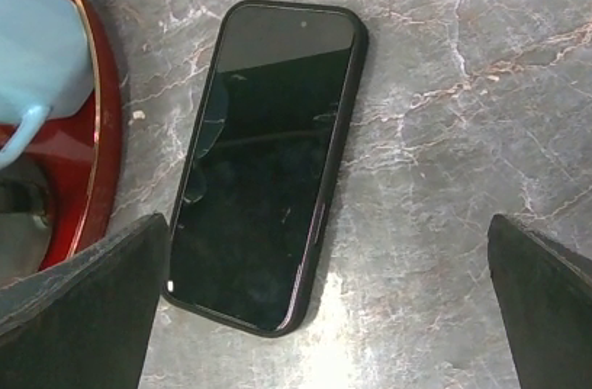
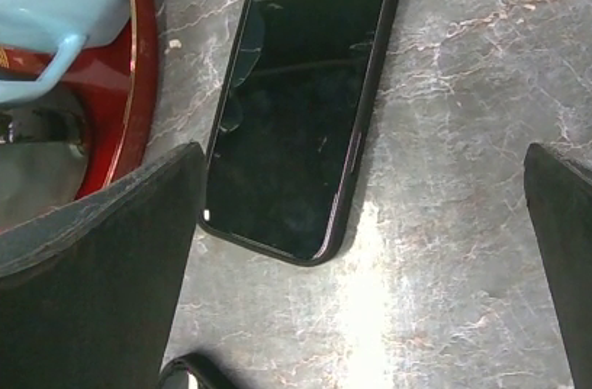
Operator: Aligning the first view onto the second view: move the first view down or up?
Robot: Up
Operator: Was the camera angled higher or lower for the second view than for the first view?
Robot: Lower
